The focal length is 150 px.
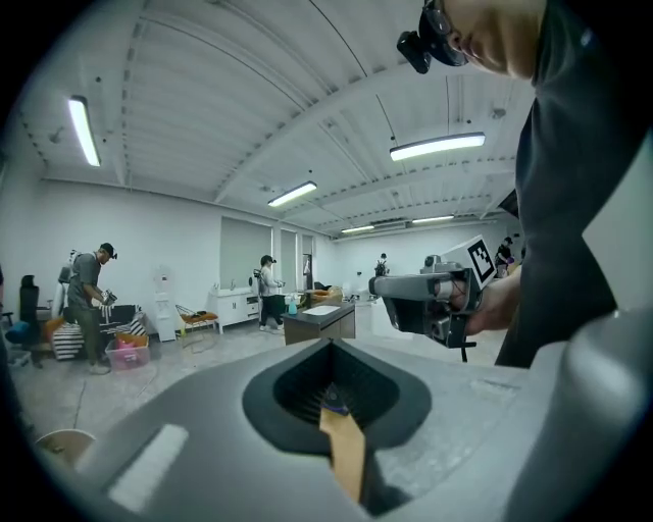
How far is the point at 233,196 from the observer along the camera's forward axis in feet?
9.414

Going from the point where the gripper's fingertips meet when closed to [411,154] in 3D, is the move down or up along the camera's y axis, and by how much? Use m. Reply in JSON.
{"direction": "up", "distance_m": 1.329}

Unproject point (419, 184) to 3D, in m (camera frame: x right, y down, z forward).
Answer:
(1.795, -1.577, 2.598)

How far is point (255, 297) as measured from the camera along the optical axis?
123.08 inches

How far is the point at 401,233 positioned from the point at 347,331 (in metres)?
4.431

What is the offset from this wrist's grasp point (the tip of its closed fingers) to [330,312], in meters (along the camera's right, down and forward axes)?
(0.001, 0.456, 1.436)

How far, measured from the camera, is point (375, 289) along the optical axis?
184mm

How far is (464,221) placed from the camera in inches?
152.01

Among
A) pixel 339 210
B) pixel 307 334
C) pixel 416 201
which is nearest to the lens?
pixel 307 334

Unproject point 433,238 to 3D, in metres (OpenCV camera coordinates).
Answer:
(3.436, -0.838, 4.502)

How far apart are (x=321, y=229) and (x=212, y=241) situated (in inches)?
133.51

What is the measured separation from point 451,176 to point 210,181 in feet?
14.013

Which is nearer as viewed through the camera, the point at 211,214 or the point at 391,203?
the point at 211,214

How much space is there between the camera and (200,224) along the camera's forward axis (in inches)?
100.59

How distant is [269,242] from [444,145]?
4167 millimetres

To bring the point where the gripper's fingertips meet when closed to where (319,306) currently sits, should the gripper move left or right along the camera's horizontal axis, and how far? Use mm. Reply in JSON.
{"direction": "left", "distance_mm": 121}

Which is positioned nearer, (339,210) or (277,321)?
(277,321)

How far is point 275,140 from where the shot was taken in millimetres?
1449

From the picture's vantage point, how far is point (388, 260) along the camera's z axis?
5220mm

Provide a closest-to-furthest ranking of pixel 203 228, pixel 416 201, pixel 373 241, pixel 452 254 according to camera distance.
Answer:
pixel 452 254 < pixel 203 228 < pixel 416 201 < pixel 373 241

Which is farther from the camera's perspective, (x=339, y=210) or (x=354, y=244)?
(x=354, y=244)

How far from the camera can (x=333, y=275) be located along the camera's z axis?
6038mm

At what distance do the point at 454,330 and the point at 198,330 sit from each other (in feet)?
12.328

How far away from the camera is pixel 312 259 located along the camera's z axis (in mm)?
5495

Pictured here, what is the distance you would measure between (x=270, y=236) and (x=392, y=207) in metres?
3.435

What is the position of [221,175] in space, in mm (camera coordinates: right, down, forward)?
(-1836, -1502, 2112)

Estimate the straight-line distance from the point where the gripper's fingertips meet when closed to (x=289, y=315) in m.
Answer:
1.476
